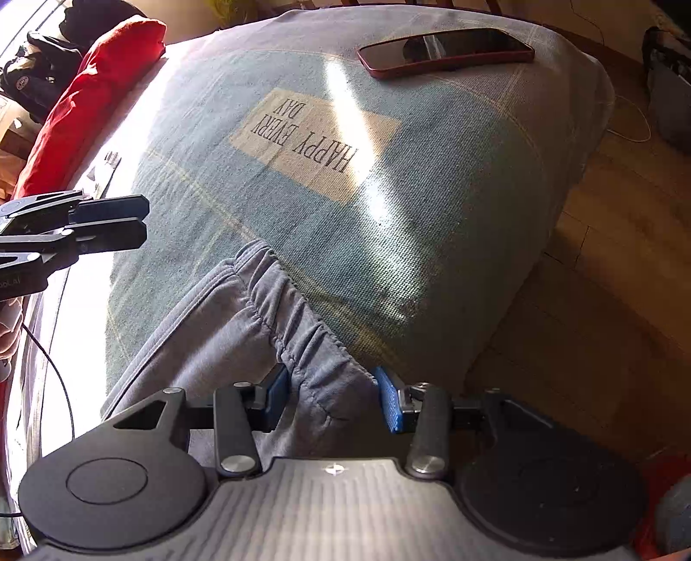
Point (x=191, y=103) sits 34.3 cm from the camera.
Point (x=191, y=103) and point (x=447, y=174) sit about 36.0 cm from each other.
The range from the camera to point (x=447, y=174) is 17.6 cm.
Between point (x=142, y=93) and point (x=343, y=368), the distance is 73.4 cm.
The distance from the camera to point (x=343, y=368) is 13.2 cm.
